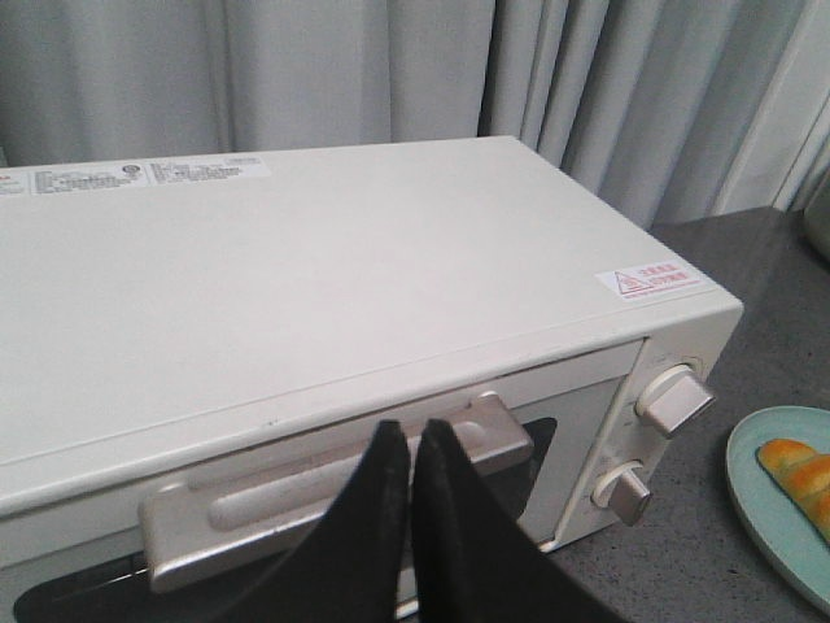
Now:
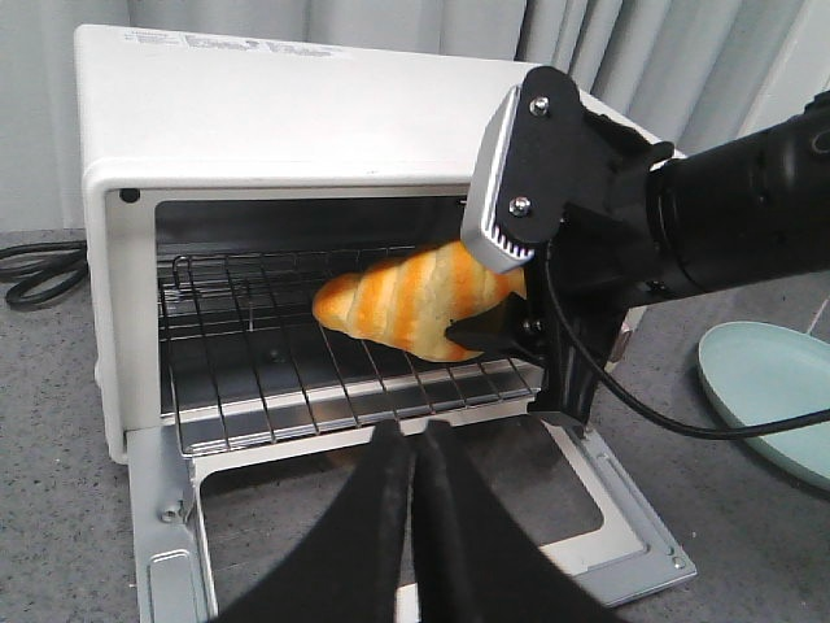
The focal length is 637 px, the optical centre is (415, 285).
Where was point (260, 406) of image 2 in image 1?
out of view
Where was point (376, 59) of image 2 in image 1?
[300, 166]
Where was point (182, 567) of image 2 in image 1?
out of view
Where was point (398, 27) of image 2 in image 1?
[337, 89]
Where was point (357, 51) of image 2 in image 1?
[275, 157]
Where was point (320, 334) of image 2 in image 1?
hidden
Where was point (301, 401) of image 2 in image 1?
out of view
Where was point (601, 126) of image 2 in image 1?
moved
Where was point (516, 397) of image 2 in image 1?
hidden
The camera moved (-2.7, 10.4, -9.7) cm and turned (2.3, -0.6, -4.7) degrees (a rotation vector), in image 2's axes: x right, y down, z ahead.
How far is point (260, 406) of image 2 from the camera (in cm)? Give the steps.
Match in image 1: out of view, so can't triangulate
Estimated depth ≈ 38.4 cm
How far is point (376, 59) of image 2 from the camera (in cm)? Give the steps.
Match in image 1: (300, 166)
Lens distortion: small
Without the rotation = (300, 166) rotated by (-2.3, 0.6, 4.7) degrees = (317, 184)
Disparity in y = 184 - 59 = 125 px
Pixels from centre = 184 - 285 = -101 px
Depth = (focal length * move down - pixels from centre * move ahead) / disparity = (637 * 10.4 - (-101) * (-9.7)) / 125 = (6624.8 - 979.7) / 125 = 5645.1 / 125 = 45.2 cm
